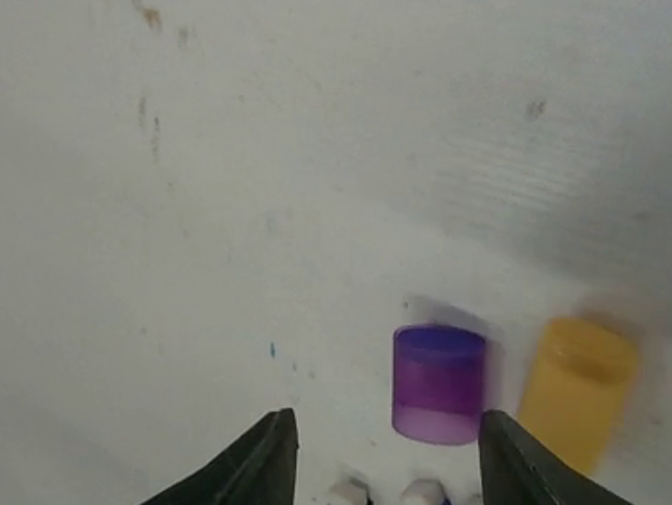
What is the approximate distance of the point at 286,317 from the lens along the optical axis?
0.245m

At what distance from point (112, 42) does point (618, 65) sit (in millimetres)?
175

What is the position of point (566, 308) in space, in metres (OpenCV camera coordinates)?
(0.059, 0.014, 0.175)

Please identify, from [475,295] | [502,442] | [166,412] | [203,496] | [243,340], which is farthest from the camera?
[166,412]

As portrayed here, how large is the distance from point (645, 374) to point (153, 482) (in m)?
0.263

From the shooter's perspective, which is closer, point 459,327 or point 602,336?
point 602,336

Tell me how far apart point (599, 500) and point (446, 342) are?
104 millimetres

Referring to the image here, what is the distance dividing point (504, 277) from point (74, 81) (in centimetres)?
18.2

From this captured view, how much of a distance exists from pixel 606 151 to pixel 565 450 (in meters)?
0.073

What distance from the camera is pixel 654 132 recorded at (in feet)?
0.483

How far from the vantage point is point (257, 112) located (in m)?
0.220

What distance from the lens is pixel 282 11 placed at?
0.658 feet

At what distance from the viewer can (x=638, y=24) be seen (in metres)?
0.142

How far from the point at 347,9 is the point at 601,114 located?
7.2 cm

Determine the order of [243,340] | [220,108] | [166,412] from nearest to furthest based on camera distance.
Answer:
[220,108] < [243,340] < [166,412]

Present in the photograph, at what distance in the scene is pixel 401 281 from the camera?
0.206 m

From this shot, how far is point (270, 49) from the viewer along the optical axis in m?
0.208

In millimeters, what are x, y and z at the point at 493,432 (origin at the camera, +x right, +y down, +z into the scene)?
(29, 33, 128)

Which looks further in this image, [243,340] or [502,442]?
[243,340]

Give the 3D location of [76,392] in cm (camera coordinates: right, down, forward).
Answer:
(-13.3, 7.2, 37.1)

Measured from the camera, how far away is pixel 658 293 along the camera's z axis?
6.23 inches

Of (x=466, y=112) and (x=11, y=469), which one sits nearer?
(x=466, y=112)

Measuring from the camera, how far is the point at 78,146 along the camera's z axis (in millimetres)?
289
